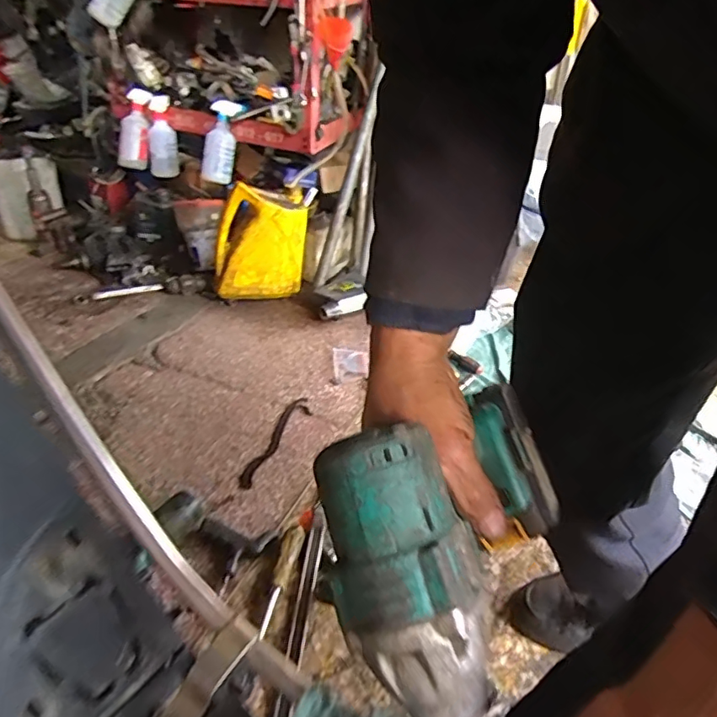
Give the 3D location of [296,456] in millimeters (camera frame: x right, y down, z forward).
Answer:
(-113, 178, 1020)

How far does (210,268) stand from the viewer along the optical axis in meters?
1.59

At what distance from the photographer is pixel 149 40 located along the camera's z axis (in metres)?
1.81

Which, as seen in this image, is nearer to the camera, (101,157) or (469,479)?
(469,479)

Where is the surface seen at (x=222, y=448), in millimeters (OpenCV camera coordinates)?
(-249, 164, 1033)

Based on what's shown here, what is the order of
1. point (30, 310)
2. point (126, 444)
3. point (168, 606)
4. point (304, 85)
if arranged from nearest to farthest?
point (168, 606) < point (126, 444) < point (304, 85) < point (30, 310)

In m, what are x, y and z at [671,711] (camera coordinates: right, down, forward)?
(0.112, 0.126, 0.197)

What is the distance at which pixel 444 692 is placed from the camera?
22.2 cm

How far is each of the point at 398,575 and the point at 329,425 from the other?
0.88m

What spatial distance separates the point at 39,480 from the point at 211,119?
1.45 meters

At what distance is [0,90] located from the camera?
7.447 feet

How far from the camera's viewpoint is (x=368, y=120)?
4.807 feet

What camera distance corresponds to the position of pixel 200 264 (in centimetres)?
158.8

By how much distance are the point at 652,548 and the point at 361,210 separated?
1267 millimetres

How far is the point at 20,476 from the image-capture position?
448mm

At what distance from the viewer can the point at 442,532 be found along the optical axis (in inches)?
9.20

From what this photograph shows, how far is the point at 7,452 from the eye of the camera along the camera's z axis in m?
0.44

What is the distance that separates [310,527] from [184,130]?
131.3 cm

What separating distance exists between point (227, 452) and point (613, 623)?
737 millimetres

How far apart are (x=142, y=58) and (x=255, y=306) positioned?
852 millimetres

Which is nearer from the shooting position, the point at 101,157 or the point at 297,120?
the point at 297,120

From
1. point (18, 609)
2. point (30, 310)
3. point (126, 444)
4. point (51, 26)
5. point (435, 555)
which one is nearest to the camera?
point (435, 555)

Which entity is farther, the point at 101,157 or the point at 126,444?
the point at 101,157
